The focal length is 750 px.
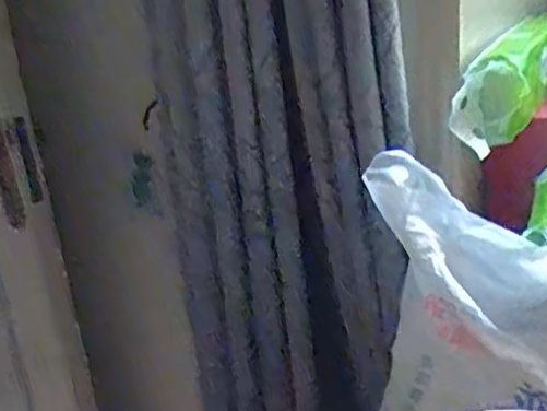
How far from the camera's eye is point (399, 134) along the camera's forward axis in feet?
3.452

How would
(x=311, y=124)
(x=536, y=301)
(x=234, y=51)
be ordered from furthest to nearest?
(x=311, y=124), (x=234, y=51), (x=536, y=301)

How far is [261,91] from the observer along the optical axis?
1078mm

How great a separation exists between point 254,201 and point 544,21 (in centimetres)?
52.9

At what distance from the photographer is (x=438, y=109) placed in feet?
3.711

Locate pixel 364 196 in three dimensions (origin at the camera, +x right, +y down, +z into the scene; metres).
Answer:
(0.138, -0.014, 1.142)

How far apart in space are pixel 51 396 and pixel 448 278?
0.756 meters

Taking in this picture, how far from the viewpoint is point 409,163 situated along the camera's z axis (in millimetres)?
941

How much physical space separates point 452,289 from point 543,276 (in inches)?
4.76

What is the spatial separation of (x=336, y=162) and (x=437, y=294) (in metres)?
0.324

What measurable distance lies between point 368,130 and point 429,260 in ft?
0.884

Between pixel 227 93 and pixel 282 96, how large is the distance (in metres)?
0.081

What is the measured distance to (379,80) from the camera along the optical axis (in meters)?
1.021

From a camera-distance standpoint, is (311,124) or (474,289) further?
(311,124)

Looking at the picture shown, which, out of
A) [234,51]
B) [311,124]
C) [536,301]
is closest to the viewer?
[536,301]

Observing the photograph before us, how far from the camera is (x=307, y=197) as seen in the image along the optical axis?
1208 millimetres

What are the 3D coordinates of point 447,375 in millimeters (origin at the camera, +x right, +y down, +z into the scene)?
(231, 226, 987)

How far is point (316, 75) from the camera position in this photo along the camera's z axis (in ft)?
3.414

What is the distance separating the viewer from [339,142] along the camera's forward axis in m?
1.127

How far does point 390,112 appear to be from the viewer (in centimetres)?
104.2

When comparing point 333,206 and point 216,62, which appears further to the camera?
point 333,206

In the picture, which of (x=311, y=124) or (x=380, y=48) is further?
(x=311, y=124)

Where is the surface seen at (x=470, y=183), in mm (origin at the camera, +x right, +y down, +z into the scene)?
(307, -35, 1167)
